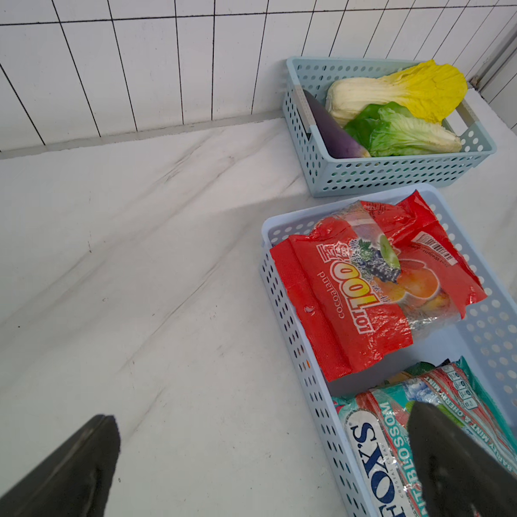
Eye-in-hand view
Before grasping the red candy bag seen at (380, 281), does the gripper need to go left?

No.

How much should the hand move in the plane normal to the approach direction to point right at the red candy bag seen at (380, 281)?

4.6 in right, 1.7 in down.

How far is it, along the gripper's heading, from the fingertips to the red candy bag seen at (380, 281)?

~6.2 in.

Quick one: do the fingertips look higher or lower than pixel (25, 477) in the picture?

Higher.

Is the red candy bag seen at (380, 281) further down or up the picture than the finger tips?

Up.

